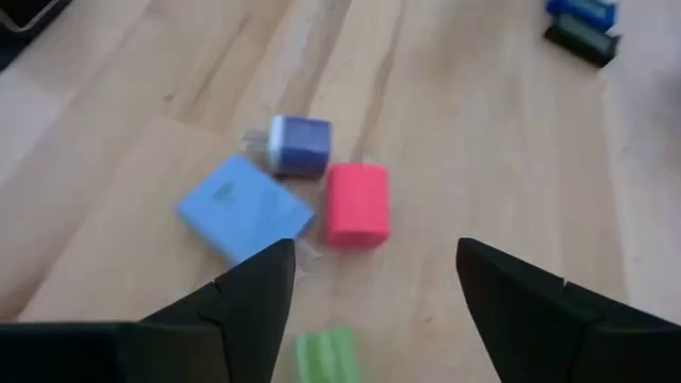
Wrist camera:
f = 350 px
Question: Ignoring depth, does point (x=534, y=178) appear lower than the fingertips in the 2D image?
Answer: no

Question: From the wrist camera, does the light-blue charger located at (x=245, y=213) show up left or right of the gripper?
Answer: left

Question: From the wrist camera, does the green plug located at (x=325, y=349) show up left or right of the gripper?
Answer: left

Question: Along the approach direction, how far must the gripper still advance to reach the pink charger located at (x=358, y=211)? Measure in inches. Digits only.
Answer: 2.6

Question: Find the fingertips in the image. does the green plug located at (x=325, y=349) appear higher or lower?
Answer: lower

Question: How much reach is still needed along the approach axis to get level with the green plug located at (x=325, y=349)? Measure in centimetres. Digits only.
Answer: 2.3

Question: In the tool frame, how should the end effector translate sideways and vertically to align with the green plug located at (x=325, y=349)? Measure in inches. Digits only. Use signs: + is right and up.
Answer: -0.7, -2.5

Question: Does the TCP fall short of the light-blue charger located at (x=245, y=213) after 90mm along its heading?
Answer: no

